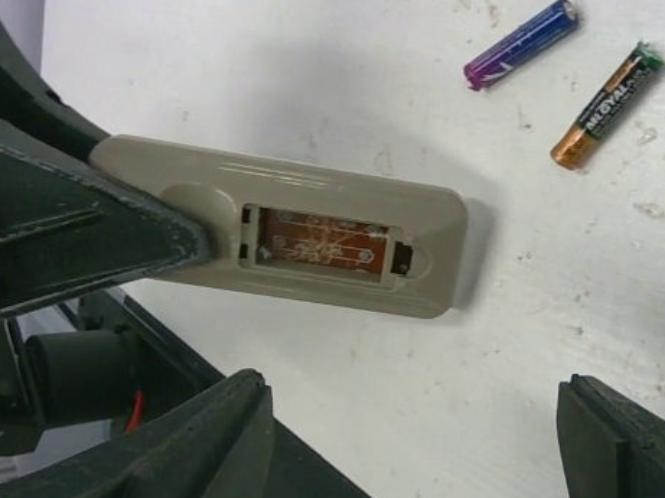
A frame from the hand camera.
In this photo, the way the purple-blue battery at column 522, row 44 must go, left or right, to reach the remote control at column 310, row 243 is left.
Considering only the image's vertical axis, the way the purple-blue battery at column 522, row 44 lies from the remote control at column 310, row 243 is up.
